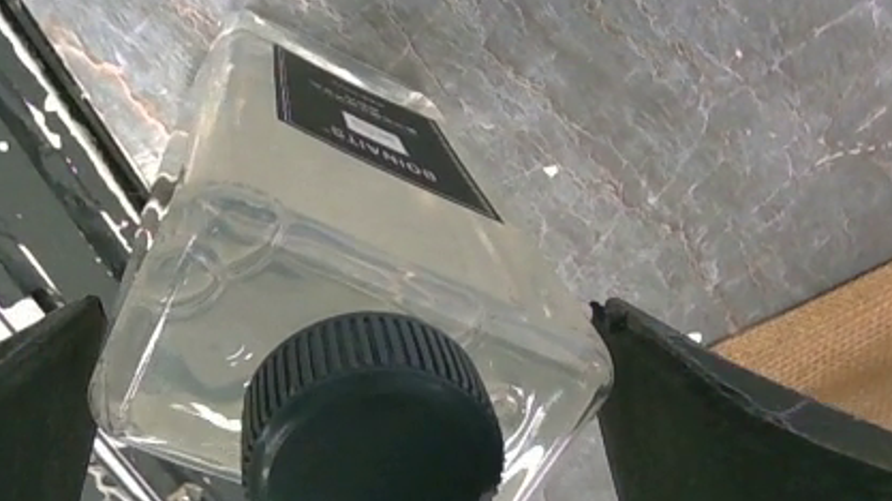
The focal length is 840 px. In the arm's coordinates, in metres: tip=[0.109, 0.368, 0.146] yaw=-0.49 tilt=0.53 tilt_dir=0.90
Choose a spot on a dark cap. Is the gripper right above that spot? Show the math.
Dark cap: pixel (371, 435)
Going straight down, the gripper lands at: (344, 328)
Gap right in the picture ≈ -0.001 m
Gap up in the picture ≈ 0.006 m, ignoring height (the point only appears below the landing spot because of the viewpoint)
Picture right, in the arm's axes = (cos(yaw), sin(yaw)) = (cos(-0.49), sin(-0.49)) = (0.882, -0.471)
Picture up, in the arm's axes = (-sin(yaw), cos(yaw)) = (0.471, 0.882)
Move = gap right · picture right + gap up · picture up = -0.001 · (0.882, -0.471) + 0.006 · (0.471, 0.882) = (0.002, 0.006) m
New position = tip + move = (0.109, 0.368) + (0.002, 0.006) = (0.111, 0.374) m
Length of the move = √(0.002² + 0.006²) = 0.006 m
Lined up (within 0.02 m)? 0.006 < 0.02, so yes
